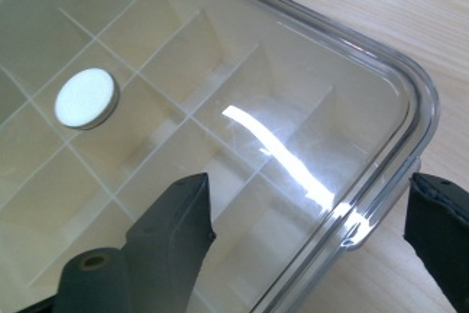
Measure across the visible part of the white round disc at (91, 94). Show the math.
True span ≈ 3.5 cm
Opposite edges: (62, 124), (111, 75)
Span in pixels = √((111 - 62)² + (124 - 75)²) = 69 px
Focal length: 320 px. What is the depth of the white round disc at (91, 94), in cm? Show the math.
Depth = focal length × true span / span in pixels = 320 × 3.5 / 69 = 16.2 cm
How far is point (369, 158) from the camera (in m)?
0.120
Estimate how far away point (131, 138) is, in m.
0.229
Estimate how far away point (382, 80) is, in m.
0.138
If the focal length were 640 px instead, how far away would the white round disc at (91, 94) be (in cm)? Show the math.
Depth = focal length × true span / span in pixels = 640 × 3.5 / 69 = 32.5 cm
